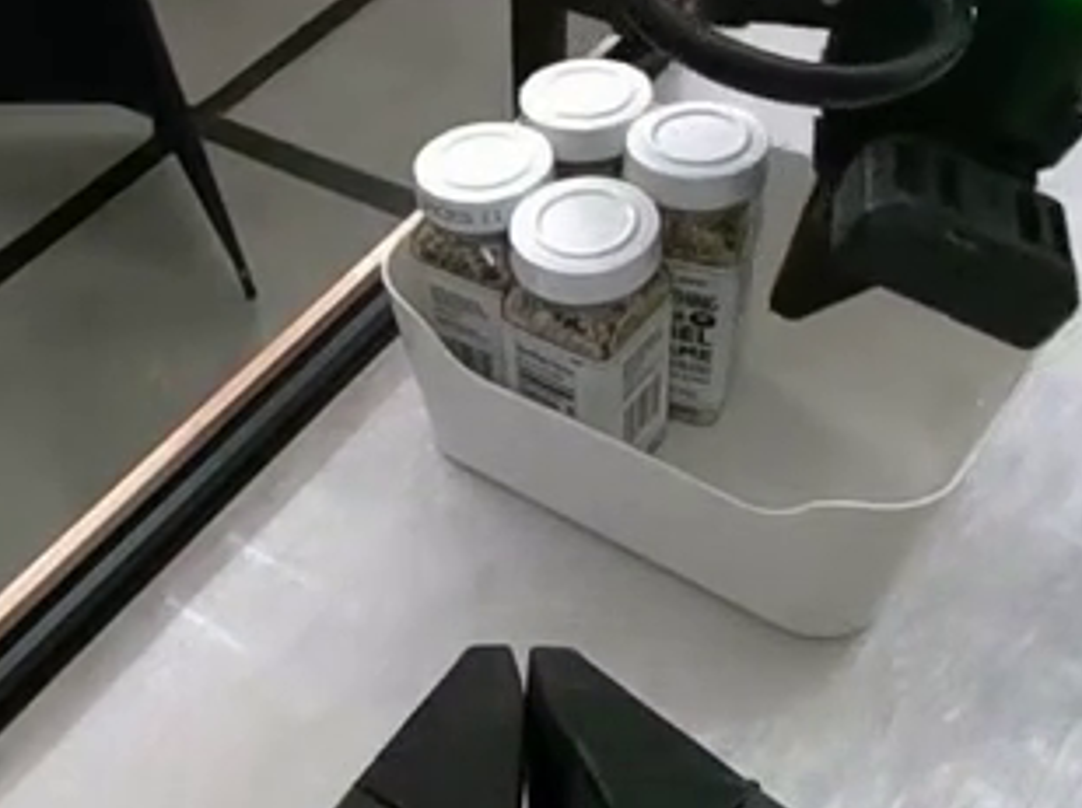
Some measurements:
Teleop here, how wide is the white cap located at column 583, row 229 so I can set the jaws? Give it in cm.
about 4.1 cm
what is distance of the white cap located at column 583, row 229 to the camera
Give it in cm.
about 32.9 cm
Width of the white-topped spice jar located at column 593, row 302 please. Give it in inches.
about 2.0 in
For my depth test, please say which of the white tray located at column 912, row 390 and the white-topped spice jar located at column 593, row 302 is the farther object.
the white tray
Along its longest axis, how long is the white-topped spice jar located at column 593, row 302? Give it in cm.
about 7.4 cm
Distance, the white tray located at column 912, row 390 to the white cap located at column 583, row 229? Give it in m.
about 0.159 m
